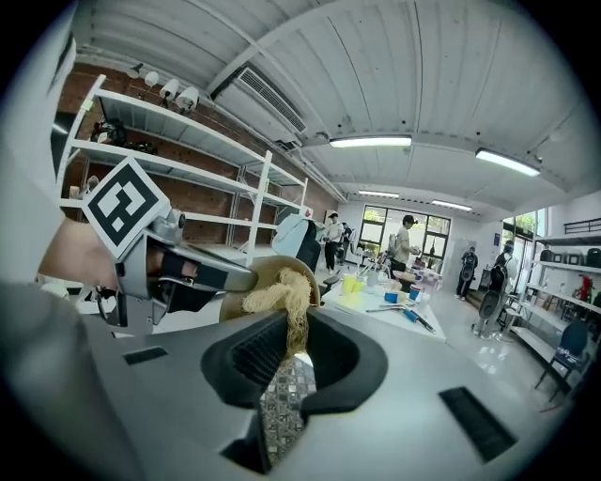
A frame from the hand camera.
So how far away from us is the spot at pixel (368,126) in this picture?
The depth is 1.79 m.

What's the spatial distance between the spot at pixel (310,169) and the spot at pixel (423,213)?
About 4.03 m.

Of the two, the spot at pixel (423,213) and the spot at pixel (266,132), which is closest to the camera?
Pretty sure it's the spot at pixel (266,132).

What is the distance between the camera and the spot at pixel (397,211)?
It's roughly 4.32 m from the lens.

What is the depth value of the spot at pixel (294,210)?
That's 2.68 m.

